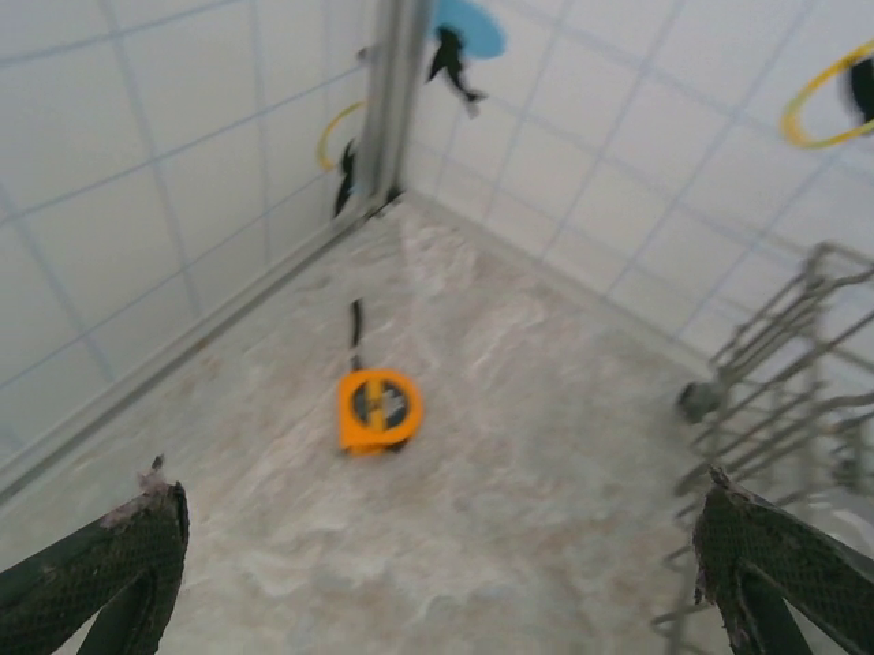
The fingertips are 25.2 cm off the floor.
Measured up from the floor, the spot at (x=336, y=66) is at 12.9 cm.
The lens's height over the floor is 34.6 cm.
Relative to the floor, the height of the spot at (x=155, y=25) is 19.9 cm.
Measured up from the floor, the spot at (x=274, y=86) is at 13.5 cm.
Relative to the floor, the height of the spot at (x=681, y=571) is 0.0 cm.
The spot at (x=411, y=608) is 0.0 cm above the floor.
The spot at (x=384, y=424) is 2.0 cm above the floor.
